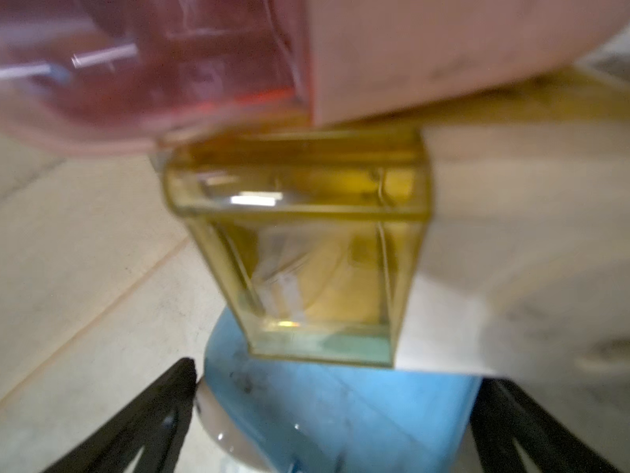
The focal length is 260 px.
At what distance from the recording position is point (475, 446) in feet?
0.319

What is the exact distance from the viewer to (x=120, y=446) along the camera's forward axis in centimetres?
6.6

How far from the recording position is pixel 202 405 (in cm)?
9.5

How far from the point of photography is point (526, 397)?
75 millimetres

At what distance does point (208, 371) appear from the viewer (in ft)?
0.315

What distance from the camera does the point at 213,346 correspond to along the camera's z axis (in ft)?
0.324

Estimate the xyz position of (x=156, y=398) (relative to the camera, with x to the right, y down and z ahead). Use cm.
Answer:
(-4.5, 4.3, 7.9)

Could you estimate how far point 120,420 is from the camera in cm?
7.0

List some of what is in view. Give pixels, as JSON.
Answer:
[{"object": "pink sharpener", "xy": [447, 53]}, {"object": "blue sharpener", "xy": [325, 422]}, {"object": "clear yellow sharpener", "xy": [316, 254]}]

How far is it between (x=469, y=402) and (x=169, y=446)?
0.304ft

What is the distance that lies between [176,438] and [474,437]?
9.9 cm

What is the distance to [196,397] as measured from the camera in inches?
3.86

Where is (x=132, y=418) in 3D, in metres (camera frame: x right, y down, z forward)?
(-0.046, 0.043, 0.071)
